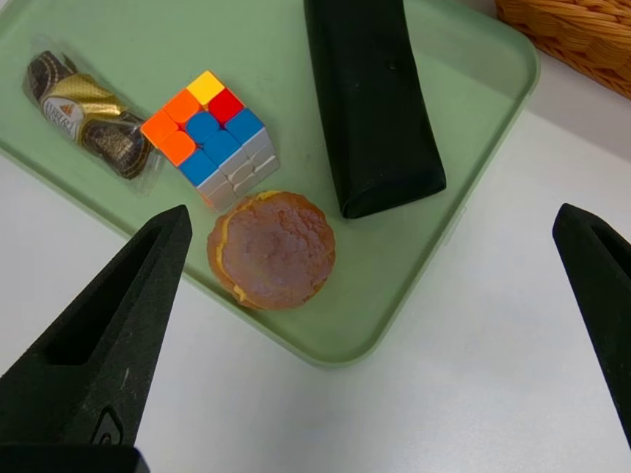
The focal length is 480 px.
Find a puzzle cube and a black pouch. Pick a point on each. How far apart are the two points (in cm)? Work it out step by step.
Puzzle cube: at (206, 132), depth ~ 28.4 cm
Black pouch: at (386, 163), depth ~ 29.3 cm
Difference in the image plane ~ 10.9 cm
Depth difference = 29.3 - 28.4 = 0.9 cm
Total distance = sqrt(difference in the image plane**2 + depth difference**2) = sqrt(10.9**2 + 0.9**2) = 10.9 cm
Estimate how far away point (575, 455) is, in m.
0.28
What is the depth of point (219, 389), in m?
0.30
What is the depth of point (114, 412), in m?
0.08
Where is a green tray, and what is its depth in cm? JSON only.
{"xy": [158, 27], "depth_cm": 36.7}
